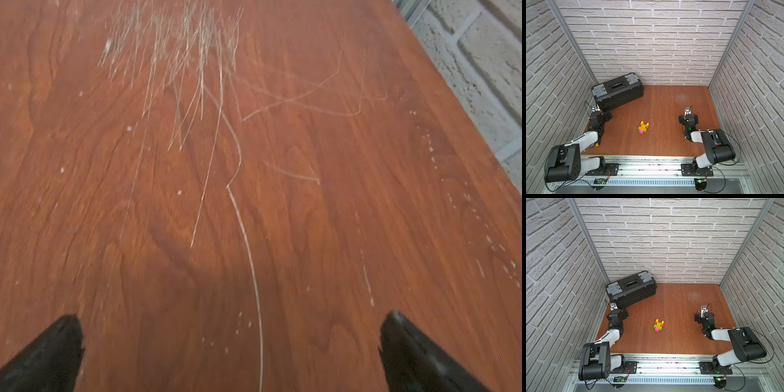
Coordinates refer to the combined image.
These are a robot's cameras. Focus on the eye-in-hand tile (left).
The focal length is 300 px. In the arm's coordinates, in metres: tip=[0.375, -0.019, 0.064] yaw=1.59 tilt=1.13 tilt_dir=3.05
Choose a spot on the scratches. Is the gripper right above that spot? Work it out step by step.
Scratches: pixel (180, 47)
Where the gripper would land: (203, 356)
Offset right in the image ~ -0.034 m
Offset up in the image ~ 0.206 m
Image right, in the arm's axes = (cos(yaw), sin(yaw)) = (cos(1.59), sin(1.59)) = (-0.019, 1.000)
Image up, in the arm's axes = (-sin(yaw), cos(yaw)) = (-1.000, -0.019)
Move = offset right * image right + offset up * image up = -0.034 * (-0.019, 1.000) + 0.206 * (-1.000, -0.019) = (-0.205, -0.038) m
New position = tip + move = (0.375, -0.019) + (-0.205, -0.038) = (0.170, -0.057) m
Distance to move = sqrt((-0.205)**2 + (-0.038)**2) = 0.208 m
Lined up (within 0.02 m)? 0.208 >= 0.02, so no
